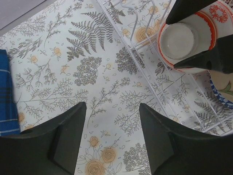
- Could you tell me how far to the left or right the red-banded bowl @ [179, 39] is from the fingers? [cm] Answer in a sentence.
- For the fingers to line up with the red-banded bowl @ [179, 39], the hand should shift 9 centimetres right.
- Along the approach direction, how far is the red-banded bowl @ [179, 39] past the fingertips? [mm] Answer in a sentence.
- The along-axis distance from the fingertips to the red-banded bowl @ [179, 39] works out to 92 millimetres.
